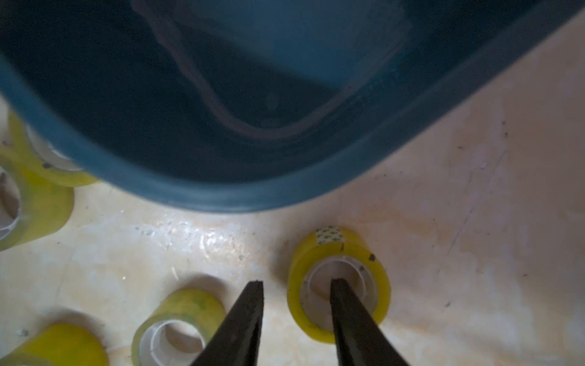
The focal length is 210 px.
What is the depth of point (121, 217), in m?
0.111
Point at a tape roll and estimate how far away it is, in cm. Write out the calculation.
Pixel: (332, 254)
Opposite edges: (287, 302), (380, 263)
Apparent size = sqrt((380 - 287)^2 + (302 - 263)^2) = 101 px
Physical size: about 4.6 cm
Depth = focal length * physical size / apparent size = 210 * 4.6 / 101 = 9.6 cm
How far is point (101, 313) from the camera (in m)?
0.117
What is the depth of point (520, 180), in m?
0.108
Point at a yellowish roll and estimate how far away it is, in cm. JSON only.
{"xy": [64, 346], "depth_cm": 10.8}
